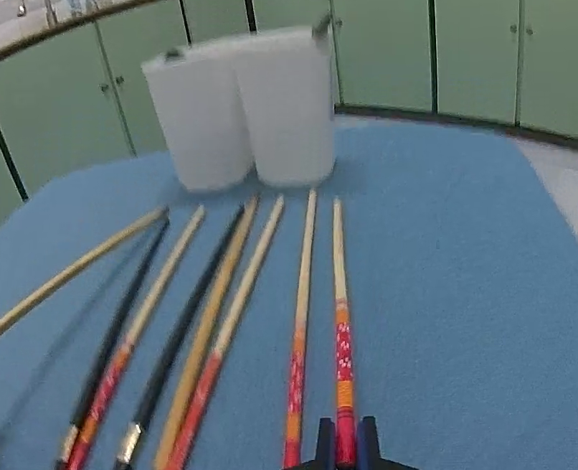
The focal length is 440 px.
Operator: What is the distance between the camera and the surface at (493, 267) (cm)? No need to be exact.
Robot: 24 centimeters
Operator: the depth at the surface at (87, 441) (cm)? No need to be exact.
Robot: 18 centimeters
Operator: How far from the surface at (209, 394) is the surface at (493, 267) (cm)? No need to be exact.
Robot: 18 centimeters
